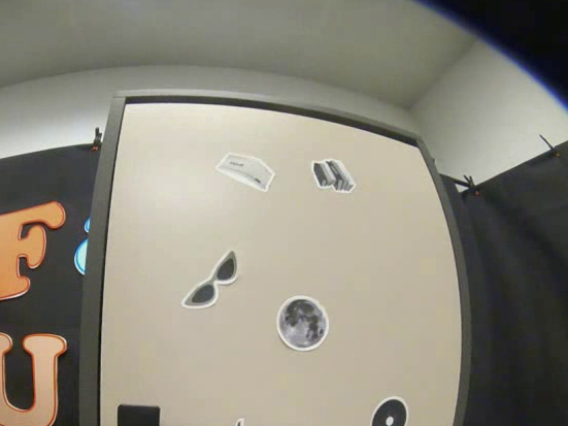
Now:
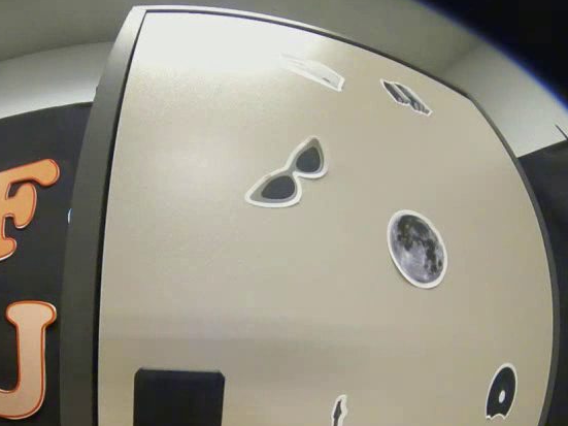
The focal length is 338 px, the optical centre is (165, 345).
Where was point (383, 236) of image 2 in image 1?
[274, 319]
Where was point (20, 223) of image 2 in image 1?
[32, 263]
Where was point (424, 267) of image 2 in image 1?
[306, 336]
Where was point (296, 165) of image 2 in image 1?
[216, 275]
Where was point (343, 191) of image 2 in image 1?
[248, 291]
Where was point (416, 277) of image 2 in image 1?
[298, 344]
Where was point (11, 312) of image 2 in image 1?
[27, 342]
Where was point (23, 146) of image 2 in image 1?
[31, 187]
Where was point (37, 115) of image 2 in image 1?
[43, 156]
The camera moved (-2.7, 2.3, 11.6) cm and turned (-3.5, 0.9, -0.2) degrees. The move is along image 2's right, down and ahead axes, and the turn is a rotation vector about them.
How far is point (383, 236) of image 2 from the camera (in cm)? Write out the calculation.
Match in image 1: (274, 319)
Lens distortion: too large to triangulate
Depth ≈ 13.1 cm
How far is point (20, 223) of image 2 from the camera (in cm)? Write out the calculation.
Match in image 1: (32, 263)
Lens distortion: too large to triangulate
Depth ≈ 67.8 cm
